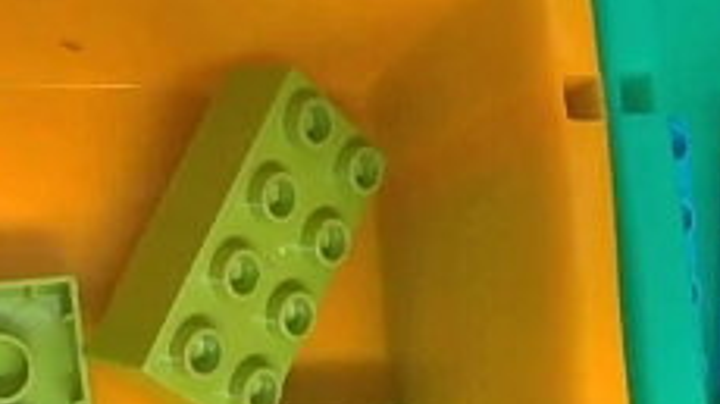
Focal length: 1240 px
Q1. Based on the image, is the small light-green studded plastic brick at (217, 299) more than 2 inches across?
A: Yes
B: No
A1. B

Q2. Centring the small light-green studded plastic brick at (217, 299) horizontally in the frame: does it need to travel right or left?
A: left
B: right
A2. B

